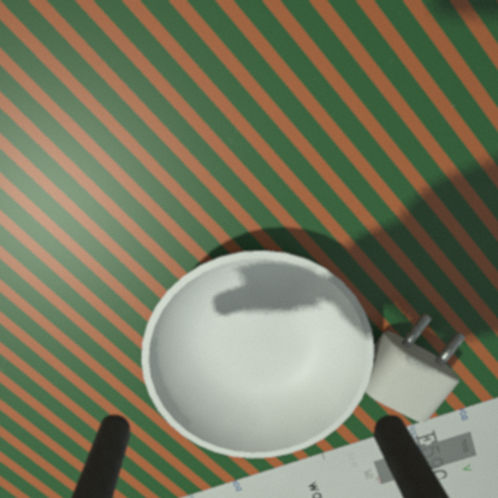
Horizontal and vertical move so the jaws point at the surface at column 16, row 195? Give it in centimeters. left by 10.0cm, up by 6.1cm
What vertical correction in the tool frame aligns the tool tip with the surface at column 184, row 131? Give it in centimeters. up by 8.7cm
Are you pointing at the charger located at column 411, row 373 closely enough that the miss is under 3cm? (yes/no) no
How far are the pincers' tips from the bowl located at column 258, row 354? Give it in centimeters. about 8.1cm
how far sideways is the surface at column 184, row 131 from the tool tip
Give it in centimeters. left by 2.5cm
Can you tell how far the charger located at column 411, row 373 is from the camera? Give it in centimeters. about 21.2cm
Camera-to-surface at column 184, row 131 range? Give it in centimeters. about 20.3cm
